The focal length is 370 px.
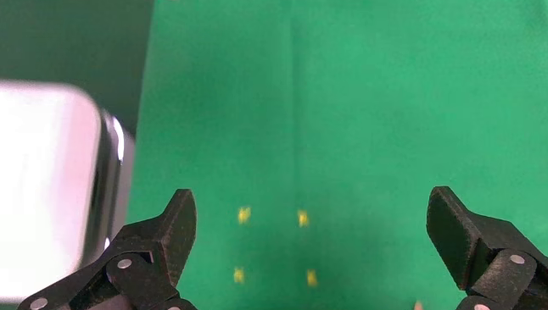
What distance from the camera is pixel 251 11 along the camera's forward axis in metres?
0.477

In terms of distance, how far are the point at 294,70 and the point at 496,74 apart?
24.7 centimetres

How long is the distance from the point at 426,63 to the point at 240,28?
0.233 m

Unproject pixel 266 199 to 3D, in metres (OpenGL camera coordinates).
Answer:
(-0.008, -0.050, -0.414)

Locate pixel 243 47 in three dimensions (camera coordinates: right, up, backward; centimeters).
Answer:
(-3.6, 13.2, -46.5)

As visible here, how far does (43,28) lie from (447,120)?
0.524 metres

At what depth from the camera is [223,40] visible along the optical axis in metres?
0.468

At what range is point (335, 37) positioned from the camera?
46.4cm

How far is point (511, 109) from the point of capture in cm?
43.2

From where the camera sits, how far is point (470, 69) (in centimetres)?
44.8

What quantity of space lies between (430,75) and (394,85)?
0.152ft

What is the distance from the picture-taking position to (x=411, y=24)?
467mm

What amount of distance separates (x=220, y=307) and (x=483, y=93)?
1.292 ft

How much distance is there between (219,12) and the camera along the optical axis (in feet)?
1.569

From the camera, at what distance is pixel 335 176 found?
1.371ft

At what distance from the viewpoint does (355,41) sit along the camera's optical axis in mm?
462

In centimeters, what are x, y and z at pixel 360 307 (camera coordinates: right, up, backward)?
(9.1, -16.2, -37.9)

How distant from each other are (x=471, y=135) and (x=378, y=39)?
0.162m
